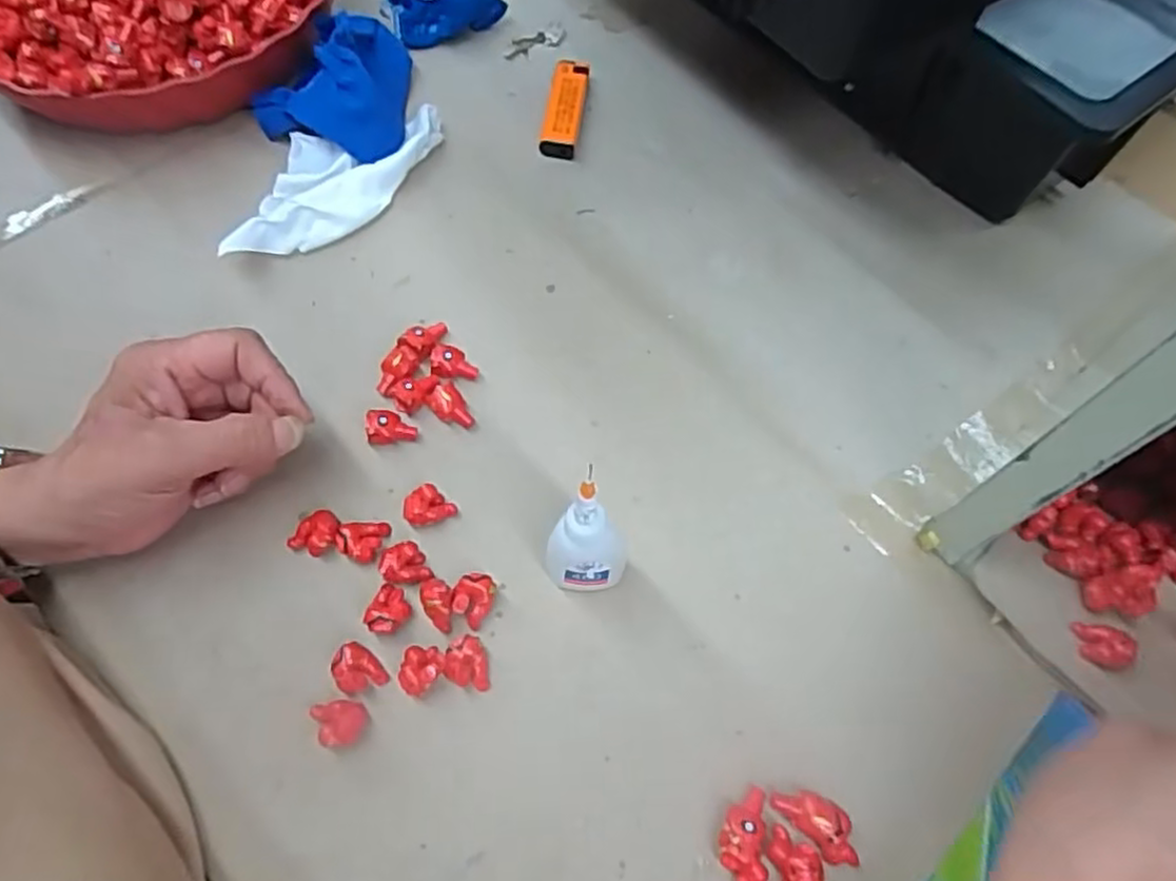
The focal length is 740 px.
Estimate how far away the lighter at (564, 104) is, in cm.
48.7
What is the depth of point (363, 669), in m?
0.316
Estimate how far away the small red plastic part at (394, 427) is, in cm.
37.4
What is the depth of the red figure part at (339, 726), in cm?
31.3
